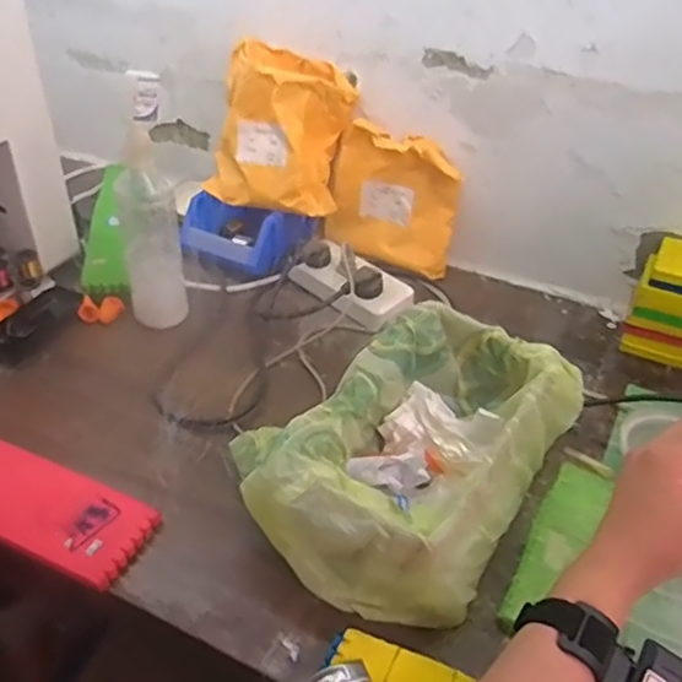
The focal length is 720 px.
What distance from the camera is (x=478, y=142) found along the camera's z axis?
0.84 metres

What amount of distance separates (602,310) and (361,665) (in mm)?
548

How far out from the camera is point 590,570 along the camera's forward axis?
0.47 m

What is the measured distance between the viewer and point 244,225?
3.167 feet

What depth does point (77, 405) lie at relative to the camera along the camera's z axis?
740mm

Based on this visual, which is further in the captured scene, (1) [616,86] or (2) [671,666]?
(1) [616,86]

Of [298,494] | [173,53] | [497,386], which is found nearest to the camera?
[298,494]

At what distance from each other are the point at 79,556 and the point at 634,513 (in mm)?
423

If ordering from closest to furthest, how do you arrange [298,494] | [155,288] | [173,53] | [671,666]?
[671,666]
[298,494]
[155,288]
[173,53]

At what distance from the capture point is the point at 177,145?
103.4cm

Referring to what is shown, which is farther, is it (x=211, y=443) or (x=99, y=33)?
(x=99, y=33)

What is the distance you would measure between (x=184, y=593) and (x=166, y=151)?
668 millimetres

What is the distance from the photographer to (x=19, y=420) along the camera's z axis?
71.4 cm

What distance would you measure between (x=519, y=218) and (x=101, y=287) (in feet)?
1.67

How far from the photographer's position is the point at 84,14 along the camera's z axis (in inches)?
40.14

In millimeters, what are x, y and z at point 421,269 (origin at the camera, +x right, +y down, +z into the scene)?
(102, -91, 911)

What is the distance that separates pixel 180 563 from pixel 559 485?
0.34 metres

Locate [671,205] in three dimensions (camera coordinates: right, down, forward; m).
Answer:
(0.356, -0.146, 0.775)

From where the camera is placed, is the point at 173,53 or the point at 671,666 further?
the point at 173,53

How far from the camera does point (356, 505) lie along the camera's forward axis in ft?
1.72

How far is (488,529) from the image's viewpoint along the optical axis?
1.839 feet

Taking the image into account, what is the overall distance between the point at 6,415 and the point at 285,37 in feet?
1.80

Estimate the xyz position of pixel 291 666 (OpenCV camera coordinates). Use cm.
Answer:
(-3.6, 23.7, 52.5)
